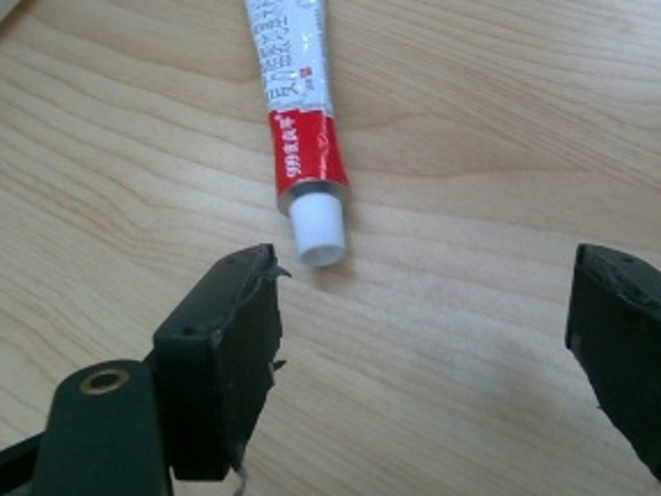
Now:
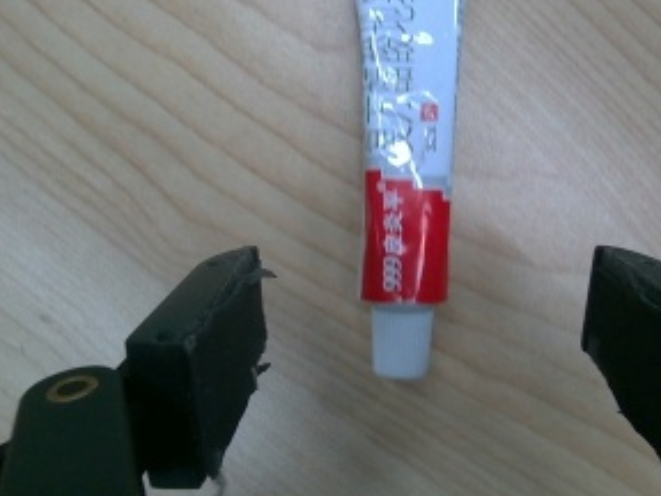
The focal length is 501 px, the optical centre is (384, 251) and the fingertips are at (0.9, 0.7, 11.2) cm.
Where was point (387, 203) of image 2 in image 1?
[283, 125]
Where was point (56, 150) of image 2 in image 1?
[56, 182]
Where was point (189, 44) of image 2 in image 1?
[152, 100]
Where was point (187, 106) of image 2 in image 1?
[151, 135]
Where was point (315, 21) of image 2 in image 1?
[232, 68]
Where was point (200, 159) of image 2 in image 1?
[158, 163]
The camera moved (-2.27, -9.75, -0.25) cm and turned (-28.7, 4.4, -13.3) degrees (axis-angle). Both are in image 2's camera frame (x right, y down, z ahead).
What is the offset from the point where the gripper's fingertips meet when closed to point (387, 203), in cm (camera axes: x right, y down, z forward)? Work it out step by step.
Same point in image 1: (283, 125)
Lens distortion: small
Corrected for the turn = (283, 125) rotated by (28.7, -4.4, 13.3) degrees = (280, -255)
Shift in y = -255 - 203 = -458 px
Pixels from centre = -255 - 251 = -506 px
Depth = (focal length * move down - pixels from centre * move ahead) / shift = (501 * (-9.75) - (-506) * (-0.25)) / (-458) = (-4884.75 - 126.5) / (-458) = -5011.25 / (-458) = 10.9 cm
Right of the camera = (x - centre x) * depth / focal length = (387 - 384) * 10.9 / 501 = 0.1 cm
Down from the camera = (y - centre y) * depth / focal length = (203 - 251) * 10.9 / 501 = -1.0 cm
Offset = (right, down, depth) - fingertips = (0.1, -1.0, 10.9) - (0.9, 0.7, 11.2) = (-0.8, -1.7, -0.3) cm
Would closing now pinch that exact spot? maybe
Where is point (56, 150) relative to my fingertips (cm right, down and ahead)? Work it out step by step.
Same point in image 1: (56, 182)
Lens distortion: small
Corrected for the turn = (56, 182) rotated by (28.7, -4.4, 13.3) degrees = (-43, -255)
Shift in y = -255 - 150 = -405 px
Pixels from centre = -255 - 251 = -506 px
Depth = (focal length * move down - pixels from centre * move ahead) / shift = (501 * (-9.75) - (-506) * (-0.25)) / (-405) = (-4884.75 - 126.5) / (-405) = -5011.25 / (-405) = 12.4 cm
Right of the camera = (x - centre x) * depth / focal length = (56 - 384) * 12.4 / 501 = -8.1 cm
Down from the camera = (y - centre y) * depth / focal length = (150 - 251) * 12.4 / 501 = -2.5 cm
Offset = (right, down, depth) - fingertips = (-8.1, -2.5, 12.4) - (0.9, 0.7, 11.2) = (-9.0, -3.2, 1.2) cm
Would closing now pinch that exact spot? no
